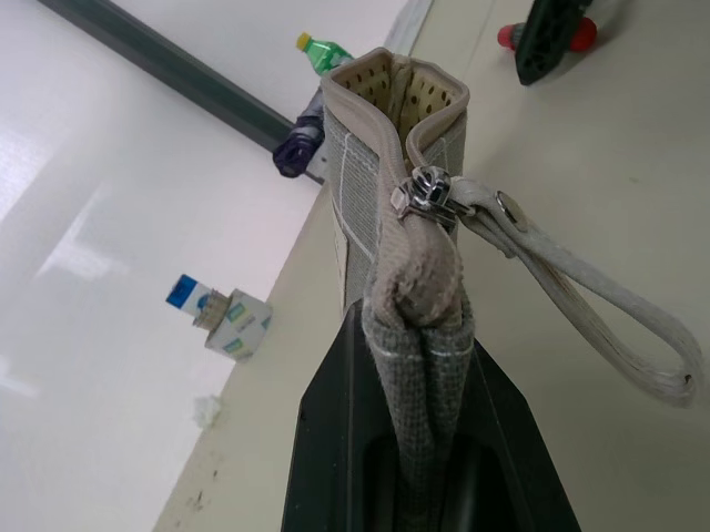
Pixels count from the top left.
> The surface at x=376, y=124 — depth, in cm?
10.2 cm
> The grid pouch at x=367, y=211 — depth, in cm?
12.2 cm
